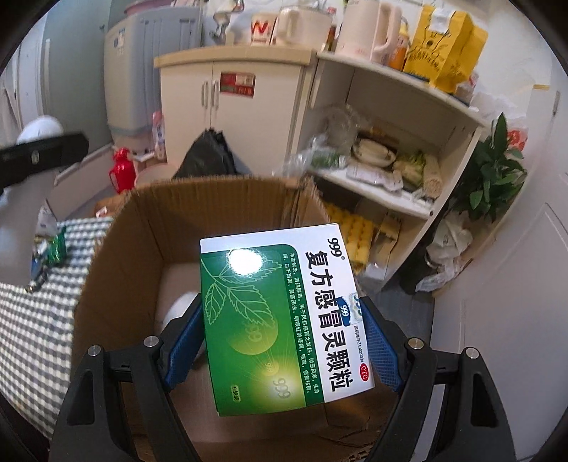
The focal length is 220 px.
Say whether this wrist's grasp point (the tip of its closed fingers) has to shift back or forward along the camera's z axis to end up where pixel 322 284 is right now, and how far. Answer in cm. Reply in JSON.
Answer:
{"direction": "back", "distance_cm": 2.7}

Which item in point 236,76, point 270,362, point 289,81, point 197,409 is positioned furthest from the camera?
point 236,76

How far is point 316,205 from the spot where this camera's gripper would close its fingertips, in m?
0.133

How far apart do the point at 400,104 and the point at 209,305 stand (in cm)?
95.9

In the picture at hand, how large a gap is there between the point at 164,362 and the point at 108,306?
0.154 meters

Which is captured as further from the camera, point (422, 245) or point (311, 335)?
point (422, 245)

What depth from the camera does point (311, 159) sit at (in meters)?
0.594

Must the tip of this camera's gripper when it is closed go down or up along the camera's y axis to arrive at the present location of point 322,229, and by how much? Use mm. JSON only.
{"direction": "up", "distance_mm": 42}

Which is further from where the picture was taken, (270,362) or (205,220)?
(205,220)

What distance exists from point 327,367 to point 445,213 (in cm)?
88.8

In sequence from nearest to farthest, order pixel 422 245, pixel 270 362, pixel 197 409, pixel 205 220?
pixel 270 362, pixel 197 409, pixel 205 220, pixel 422 245

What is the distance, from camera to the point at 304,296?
3.89 inches

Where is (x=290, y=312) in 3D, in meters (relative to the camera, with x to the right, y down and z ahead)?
(0.003, 0.033, 0.095)

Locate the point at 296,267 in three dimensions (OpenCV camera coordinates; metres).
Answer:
(0.006, 0.014, 0.106)

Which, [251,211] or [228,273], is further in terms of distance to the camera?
[251,211]

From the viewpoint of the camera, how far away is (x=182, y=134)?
2.663 ft

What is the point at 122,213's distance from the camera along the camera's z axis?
0.191 metres

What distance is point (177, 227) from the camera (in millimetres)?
270

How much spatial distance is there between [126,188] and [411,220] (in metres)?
1.359

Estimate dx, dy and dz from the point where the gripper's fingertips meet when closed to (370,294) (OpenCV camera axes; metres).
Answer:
(0.390, 0.215, 0.784)

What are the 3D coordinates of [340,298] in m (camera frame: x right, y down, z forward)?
(0.027, 0.029, 0.100)

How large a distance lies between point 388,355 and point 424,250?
933mm

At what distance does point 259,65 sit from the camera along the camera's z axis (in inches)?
19.30

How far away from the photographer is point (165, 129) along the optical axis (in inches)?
33.20

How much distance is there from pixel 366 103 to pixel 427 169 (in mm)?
384

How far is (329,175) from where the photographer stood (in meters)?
0.644

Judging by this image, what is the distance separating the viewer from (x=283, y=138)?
24.24 inches
